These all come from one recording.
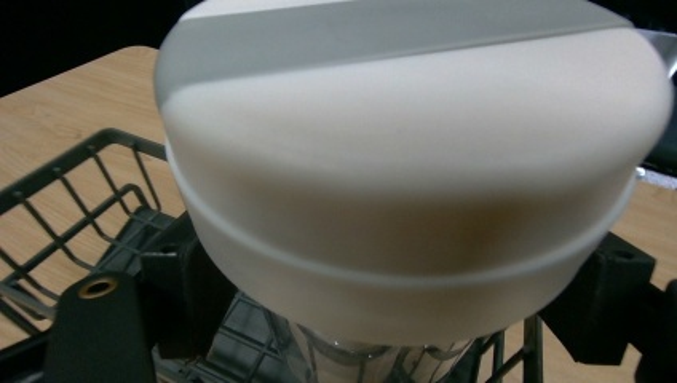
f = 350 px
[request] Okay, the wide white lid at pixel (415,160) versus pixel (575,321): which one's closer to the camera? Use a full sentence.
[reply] Out of the wide white lid at pixel (415,160) and pixel (575,321), closest to the camera is the wide white lid at pixel (415,160).
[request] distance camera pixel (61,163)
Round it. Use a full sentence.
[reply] Judging by eye, pixel (61,163) is 17 centimeters from the camera.
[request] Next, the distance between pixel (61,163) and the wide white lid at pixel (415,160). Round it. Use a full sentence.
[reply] The 3D distance between pixel (61,163) and the wide white lid at pixel (415,160) comes to 20 centimeters.
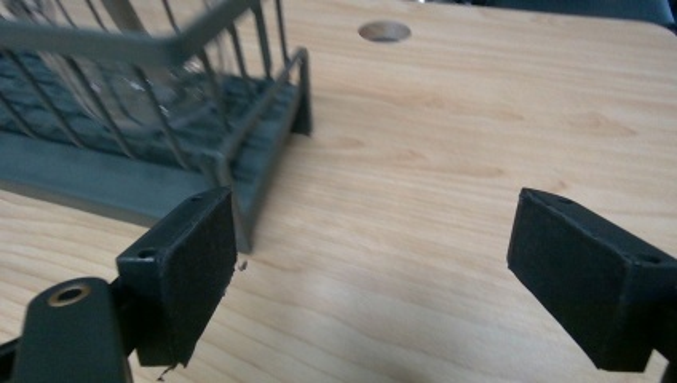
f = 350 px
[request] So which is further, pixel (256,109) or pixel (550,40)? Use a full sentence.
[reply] Of pixel (256,109) and pixel (550,40), the more remote from the camera is pixel (550,40).
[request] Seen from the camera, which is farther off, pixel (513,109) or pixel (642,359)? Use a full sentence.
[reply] Of the pair pixel (513,109) and pixel (642,359), the one farther out is pixel (513,109).
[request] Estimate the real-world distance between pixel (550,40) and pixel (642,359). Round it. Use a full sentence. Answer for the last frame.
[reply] The distance of pixel (550,40) from pixel (642,359) is about 32 centimeters.
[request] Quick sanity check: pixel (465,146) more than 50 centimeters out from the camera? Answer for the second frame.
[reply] no
